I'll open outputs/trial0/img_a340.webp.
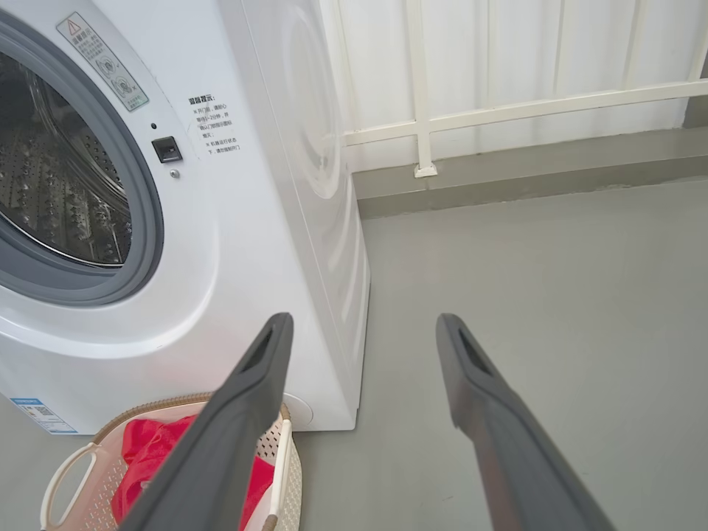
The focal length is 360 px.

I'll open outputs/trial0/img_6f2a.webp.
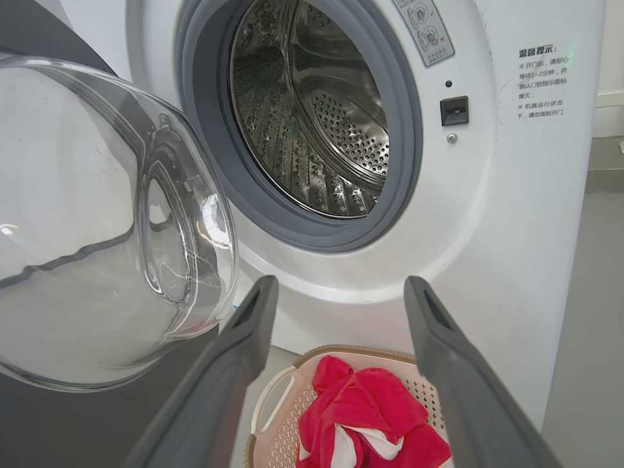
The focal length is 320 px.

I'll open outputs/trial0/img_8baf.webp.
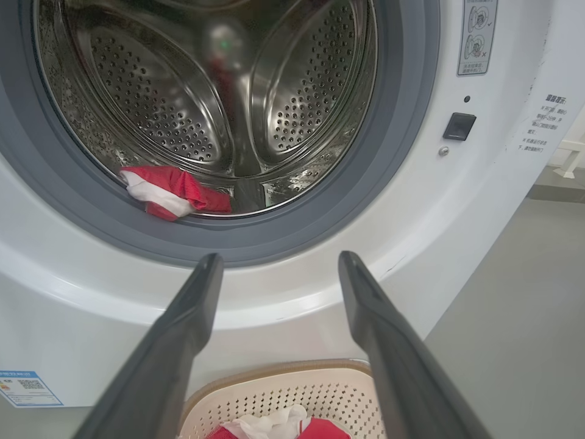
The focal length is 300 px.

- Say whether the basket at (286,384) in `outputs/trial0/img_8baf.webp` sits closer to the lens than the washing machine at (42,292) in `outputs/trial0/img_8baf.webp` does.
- no
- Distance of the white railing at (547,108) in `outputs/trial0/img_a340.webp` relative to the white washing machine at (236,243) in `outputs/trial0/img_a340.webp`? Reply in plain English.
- Straight line: 42.2 inches.
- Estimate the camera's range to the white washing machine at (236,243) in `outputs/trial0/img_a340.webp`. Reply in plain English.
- Its depth is about 14.5 inches.
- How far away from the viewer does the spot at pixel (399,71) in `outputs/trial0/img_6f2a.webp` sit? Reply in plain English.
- Maybe 10.6 inches.
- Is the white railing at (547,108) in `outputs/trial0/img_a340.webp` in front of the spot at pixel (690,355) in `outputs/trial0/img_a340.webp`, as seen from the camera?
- no
